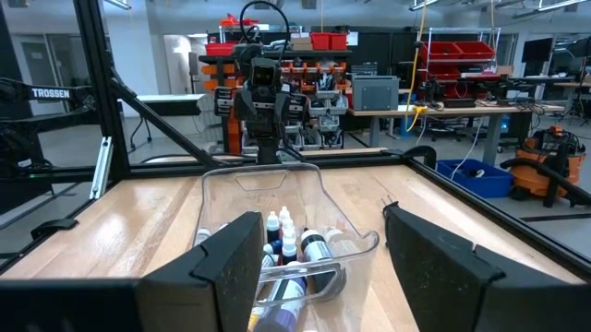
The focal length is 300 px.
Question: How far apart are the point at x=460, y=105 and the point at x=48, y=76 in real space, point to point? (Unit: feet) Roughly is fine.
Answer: About 17 feet.

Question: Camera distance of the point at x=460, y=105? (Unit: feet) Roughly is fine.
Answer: About 9 feet.

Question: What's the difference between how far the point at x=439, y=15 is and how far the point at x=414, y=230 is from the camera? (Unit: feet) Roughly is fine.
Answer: About 14 feet.

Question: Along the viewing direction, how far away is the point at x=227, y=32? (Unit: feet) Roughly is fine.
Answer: About 9 feet.

